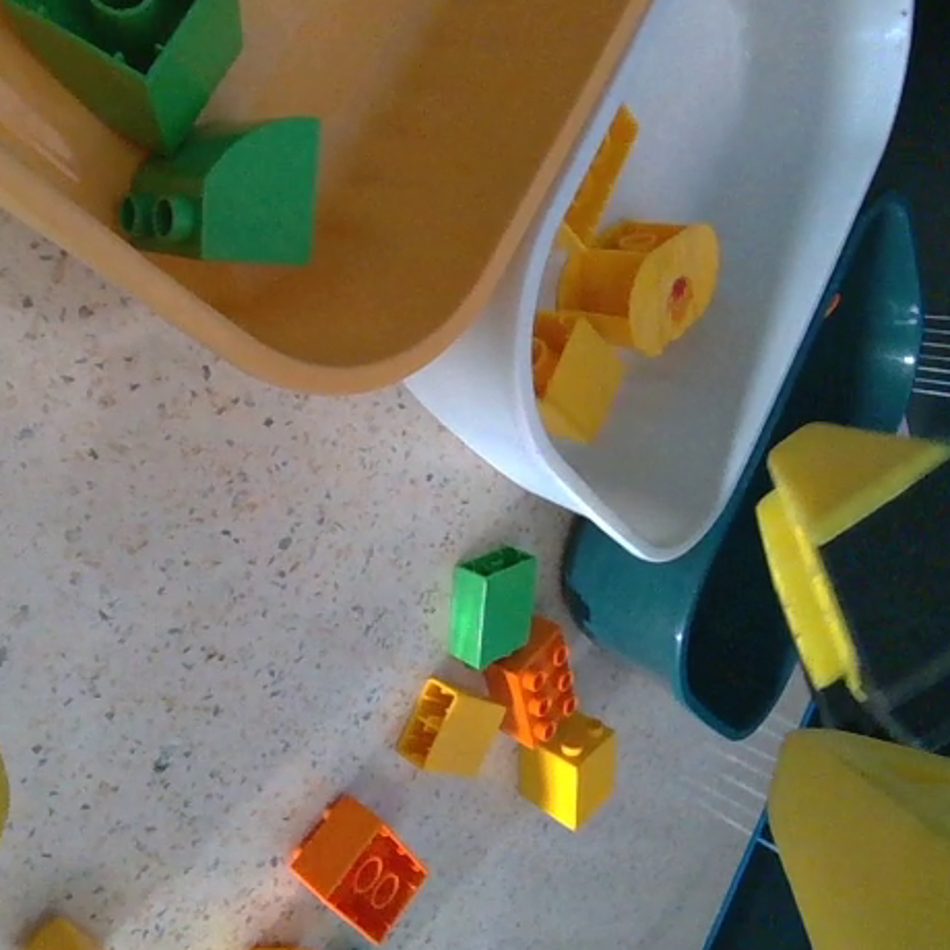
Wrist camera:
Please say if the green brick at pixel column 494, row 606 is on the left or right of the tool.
For the green brick at pixel column 494, row 606, it's right.

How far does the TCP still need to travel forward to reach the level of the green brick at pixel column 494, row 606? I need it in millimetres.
About 180 mm, forward only.

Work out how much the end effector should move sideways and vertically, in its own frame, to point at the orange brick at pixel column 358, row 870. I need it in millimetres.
Move 9 mm left and 175 mm down.

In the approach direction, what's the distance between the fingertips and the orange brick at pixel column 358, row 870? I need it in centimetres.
Estimated 11.6 cm.

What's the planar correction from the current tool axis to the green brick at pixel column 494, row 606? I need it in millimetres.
It's 41 mm right and 109 mm down in the gripper's frame.

